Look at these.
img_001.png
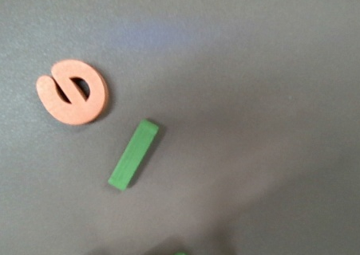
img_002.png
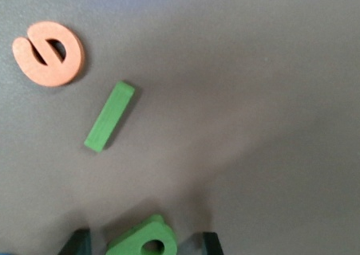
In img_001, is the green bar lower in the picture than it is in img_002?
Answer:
yes
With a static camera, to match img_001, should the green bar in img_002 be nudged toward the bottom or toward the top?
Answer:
toward the bottom
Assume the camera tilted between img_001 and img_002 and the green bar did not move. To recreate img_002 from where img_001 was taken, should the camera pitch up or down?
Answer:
down
